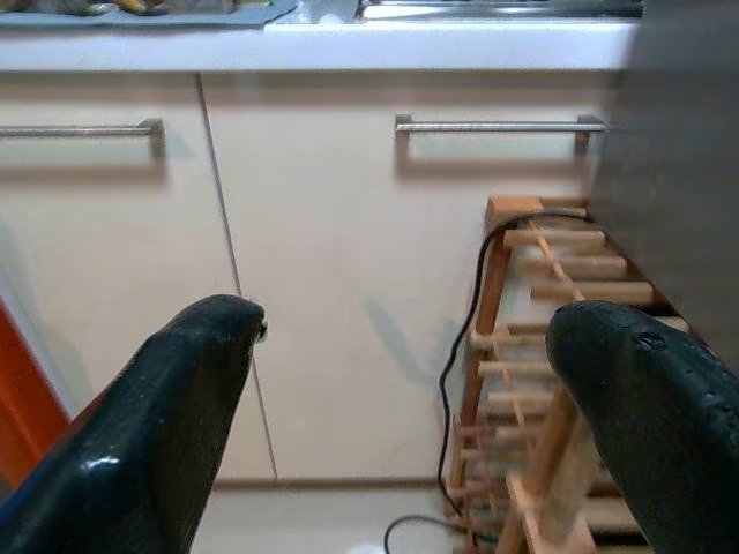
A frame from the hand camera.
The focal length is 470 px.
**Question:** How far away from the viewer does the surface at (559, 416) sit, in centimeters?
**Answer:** roughly 35.0 centimeters

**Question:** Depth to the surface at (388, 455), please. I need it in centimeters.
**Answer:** roughly 77.3 centimeters

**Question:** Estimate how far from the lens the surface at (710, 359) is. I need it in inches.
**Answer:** roughly 2.7 inches

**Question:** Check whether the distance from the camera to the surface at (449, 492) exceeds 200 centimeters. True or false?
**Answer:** false

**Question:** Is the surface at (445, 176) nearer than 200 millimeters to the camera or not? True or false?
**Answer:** false

